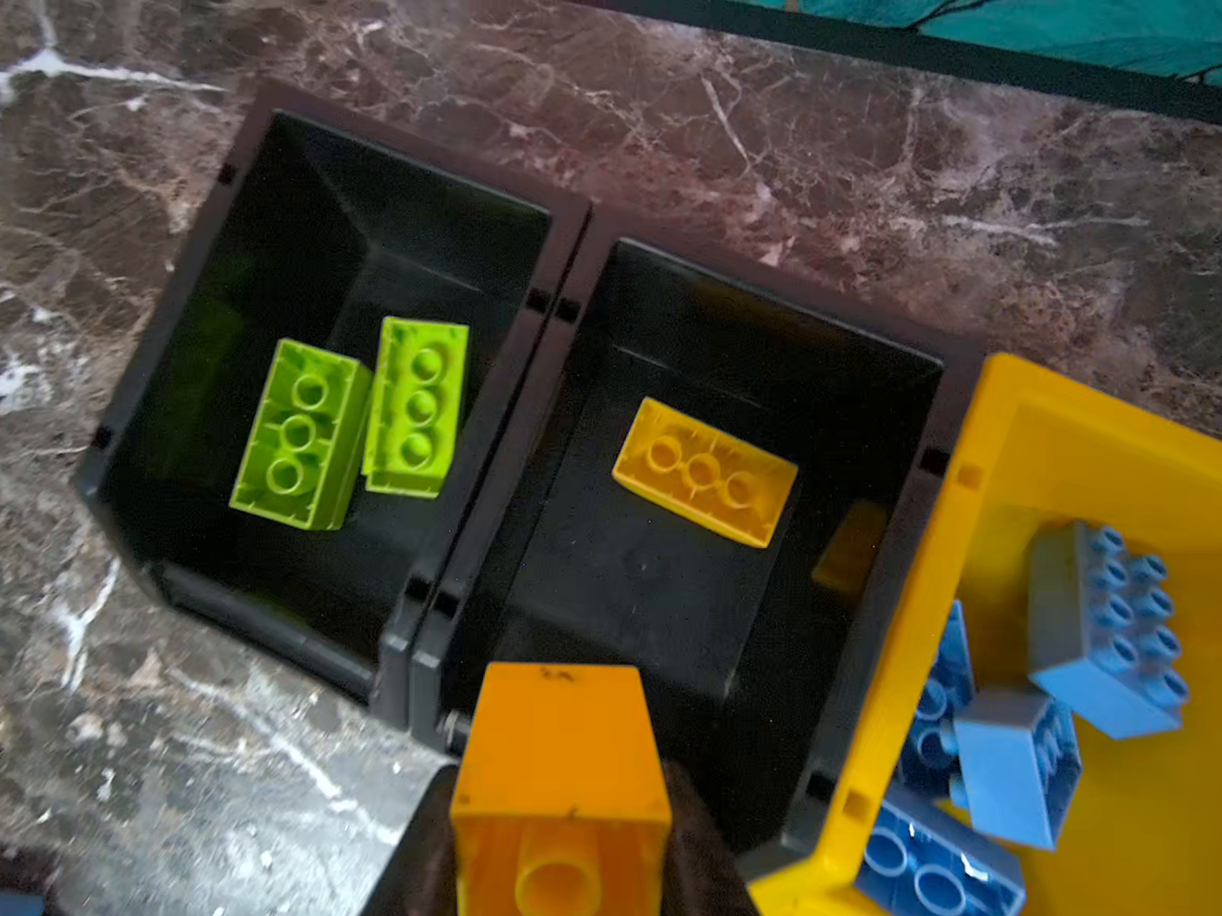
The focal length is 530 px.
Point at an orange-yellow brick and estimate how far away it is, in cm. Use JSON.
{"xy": [560, 738], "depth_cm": 8.3}
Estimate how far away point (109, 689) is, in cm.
23.9
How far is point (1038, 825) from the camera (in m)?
0.15
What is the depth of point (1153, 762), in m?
0.17
